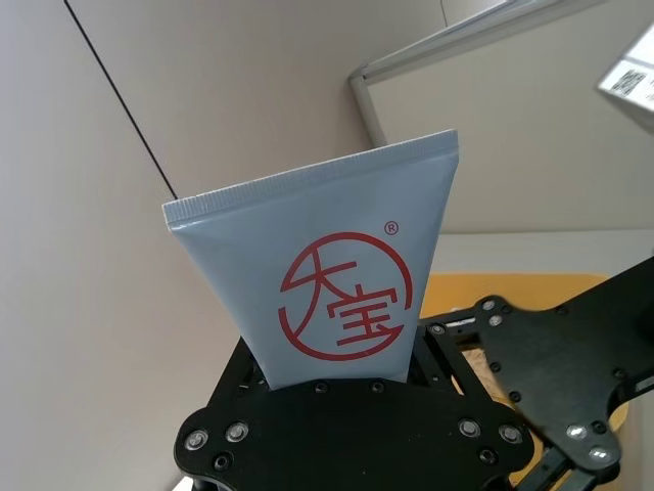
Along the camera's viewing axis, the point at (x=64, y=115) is 16.3 in out.
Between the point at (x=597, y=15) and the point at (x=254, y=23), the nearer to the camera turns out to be the point at (x=597, y=15).
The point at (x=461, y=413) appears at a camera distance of 4.3 in.
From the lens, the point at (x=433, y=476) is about 3.7 in away.
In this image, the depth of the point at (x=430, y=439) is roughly 4.0 in.
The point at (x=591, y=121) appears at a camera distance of 22.8 in.
